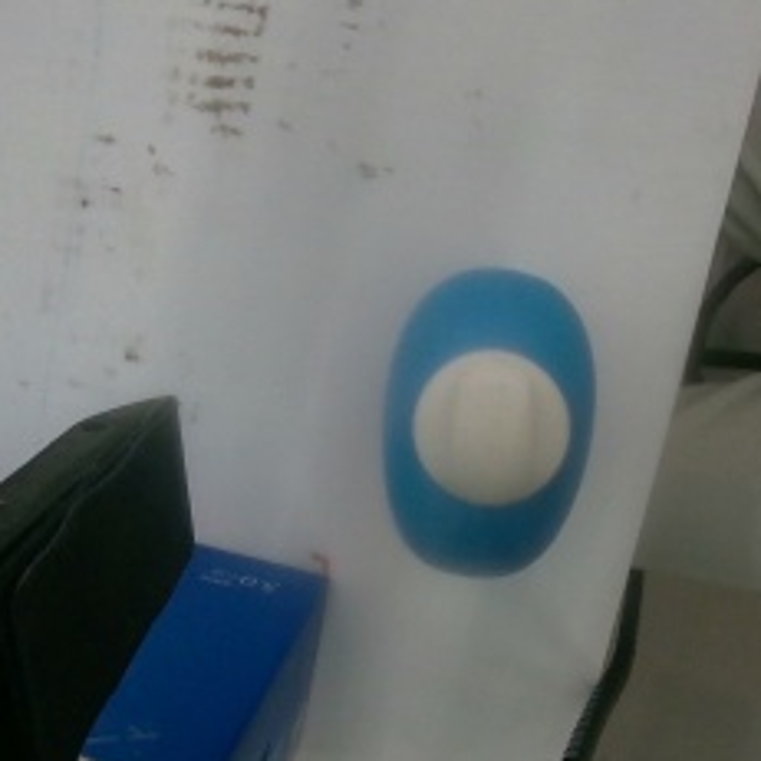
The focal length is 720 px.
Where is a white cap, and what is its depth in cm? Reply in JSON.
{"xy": [489, 426], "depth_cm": 14.6}
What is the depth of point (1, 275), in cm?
34.7
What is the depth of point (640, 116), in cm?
32.0
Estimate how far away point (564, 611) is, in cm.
34.7
